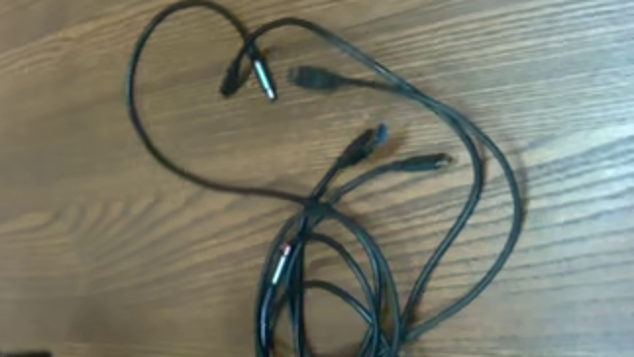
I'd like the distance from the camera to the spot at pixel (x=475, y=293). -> 14.7 in.
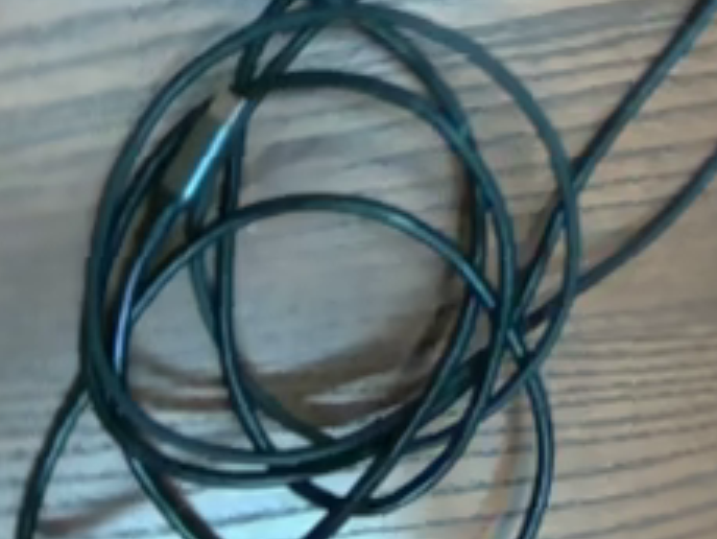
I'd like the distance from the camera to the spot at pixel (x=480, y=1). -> 10.6 in.
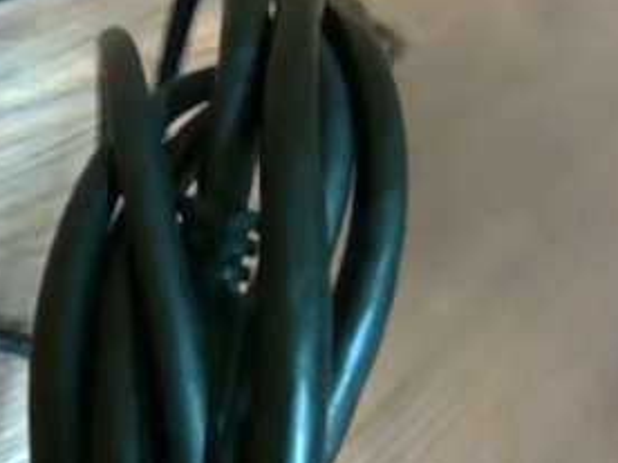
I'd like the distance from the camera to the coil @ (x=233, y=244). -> 3.1 in.
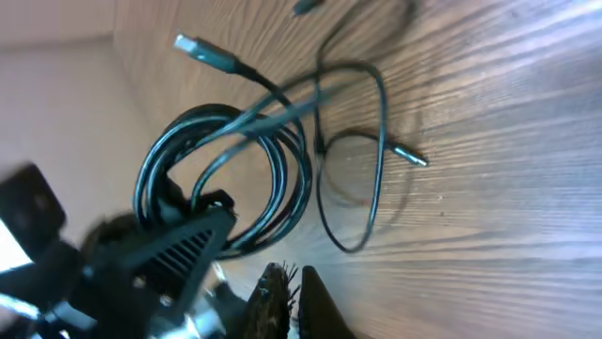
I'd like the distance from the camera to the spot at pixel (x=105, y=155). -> 32.1 in.
